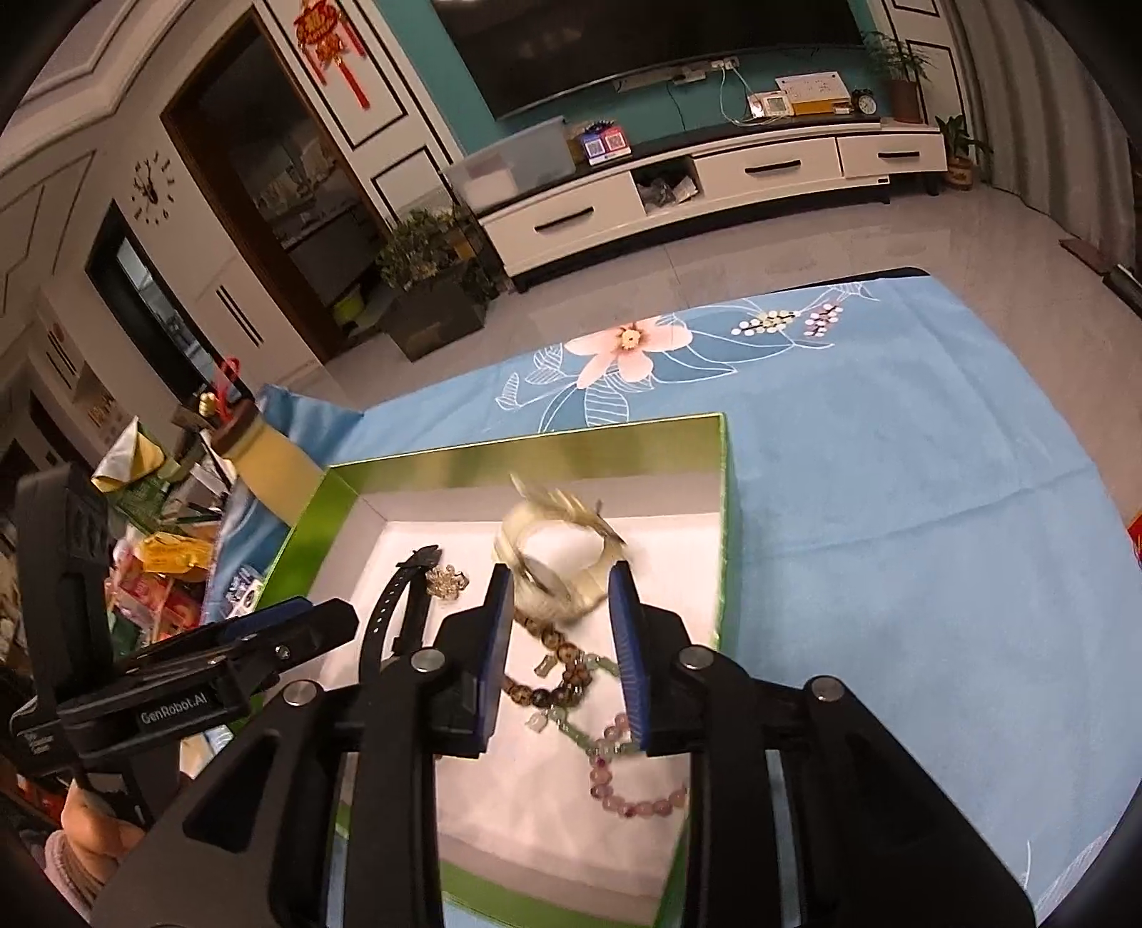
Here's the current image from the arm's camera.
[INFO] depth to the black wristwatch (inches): 10.2
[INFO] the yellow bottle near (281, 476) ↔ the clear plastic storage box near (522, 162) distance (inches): 58.3
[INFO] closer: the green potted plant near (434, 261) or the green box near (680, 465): green box
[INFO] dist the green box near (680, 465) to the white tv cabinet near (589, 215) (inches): 61.1
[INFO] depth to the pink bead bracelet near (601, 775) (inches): 6.2
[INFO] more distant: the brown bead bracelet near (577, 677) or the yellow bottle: yellow bottle
